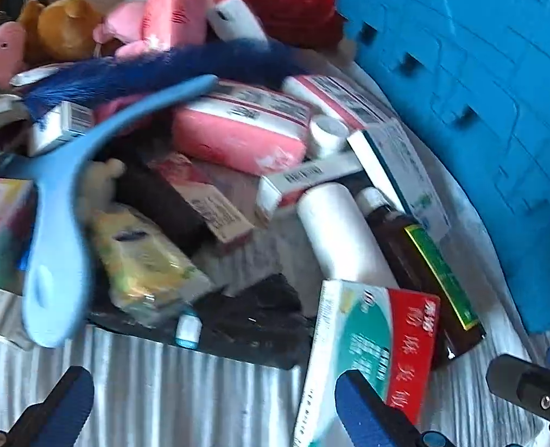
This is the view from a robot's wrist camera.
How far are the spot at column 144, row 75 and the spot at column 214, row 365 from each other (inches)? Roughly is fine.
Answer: Somewhere around 10 inches.
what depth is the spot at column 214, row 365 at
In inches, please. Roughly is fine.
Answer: Somewhere near 7 inches.
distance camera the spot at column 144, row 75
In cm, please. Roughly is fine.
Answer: It's 27 centimetres away.
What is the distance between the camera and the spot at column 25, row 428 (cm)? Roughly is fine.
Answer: That's 5 centimetres.
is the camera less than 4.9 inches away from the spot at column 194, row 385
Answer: no
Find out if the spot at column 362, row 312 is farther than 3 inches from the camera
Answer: yes
